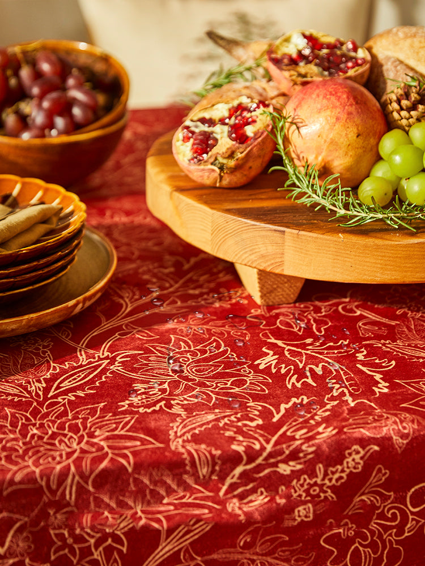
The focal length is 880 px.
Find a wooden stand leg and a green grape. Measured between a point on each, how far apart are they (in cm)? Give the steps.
Wooden stand leg: at (269, 285), depth ≈ 67.4 cm
Green grape: at (375, 191), depth ≈ 64.9 cm
Difference in the image plane ≈ 10.3 cm
Depth difference = 67.4 − 64.9 = 2.5 cm
Straight-line distance = √(difference in the image plane² + depth difference²) = √(10.3² + 2.5²) = 10.6 cm
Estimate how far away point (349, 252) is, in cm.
62.0
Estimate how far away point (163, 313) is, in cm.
67.6
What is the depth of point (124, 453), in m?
0.544
